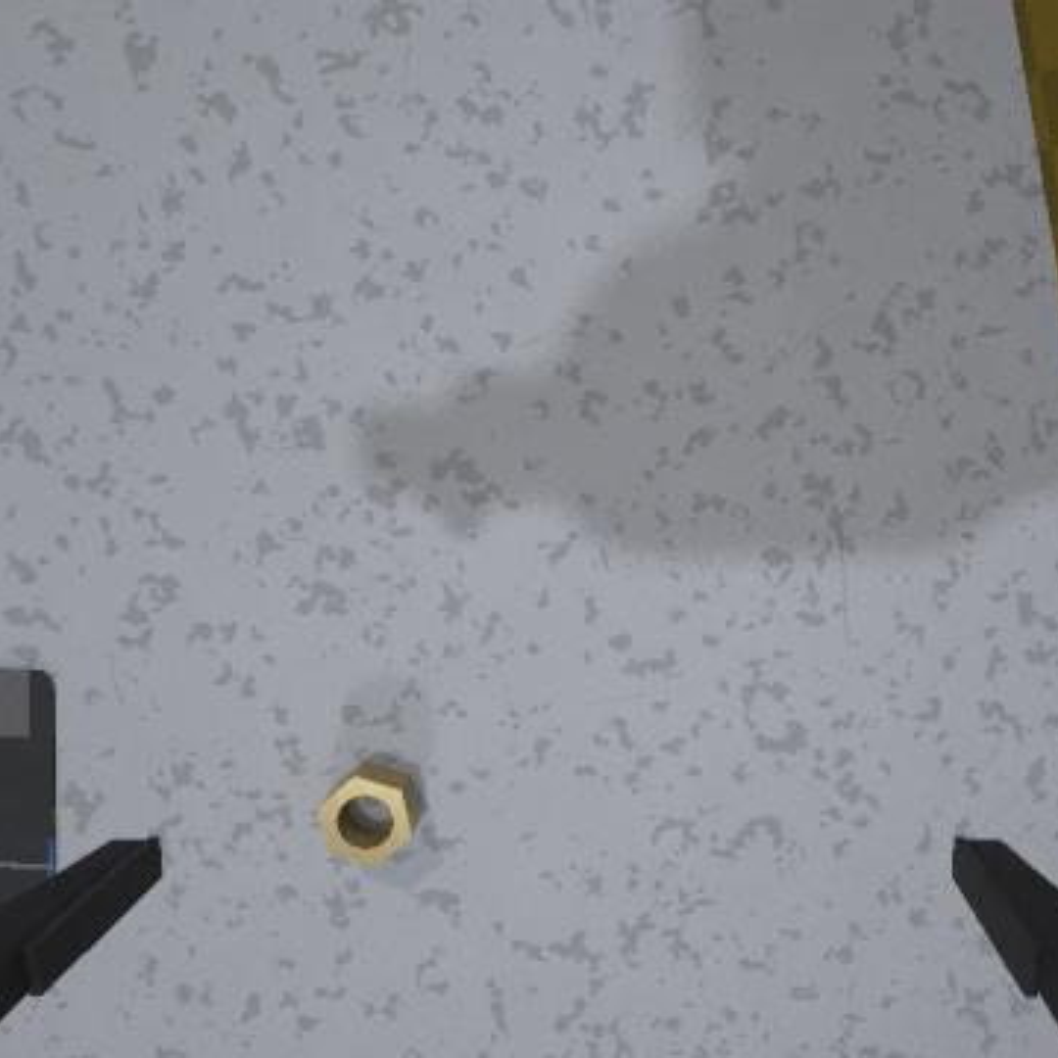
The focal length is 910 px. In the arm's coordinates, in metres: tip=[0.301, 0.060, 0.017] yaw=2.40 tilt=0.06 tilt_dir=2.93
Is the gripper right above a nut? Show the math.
Nut: at (360, 836)
Where the gripper would land: (582, 641)
Error right in the picture ≈ -0.043 m
Error up in the picture ≈ -0.038 m
Picture right, in the arm's axes = (cos(yaw), sin(yaw)) = (cos(2.40), sin(2.40)) = (-0.737, 0.675)
Picture up, in the arm's axes = (-sin(yaw), cos(yaw)) = (-0.675, -0.737)
Move = error right × picture right + error up × picture up = -0.043 × (-0.737, 0.675) + (-0.038) × (-0.675, -0.737) = (0.057, -0.001) m
Target = tip + move = (0.301, 0.060) + (0.057, -0.001) = (0.358, 0.059) m
Distance to move = √(0.057² + (-0.001)²) = 0.057 m
Lined up (within 0.02 m)? 0.057 ≥ 0.02, so no
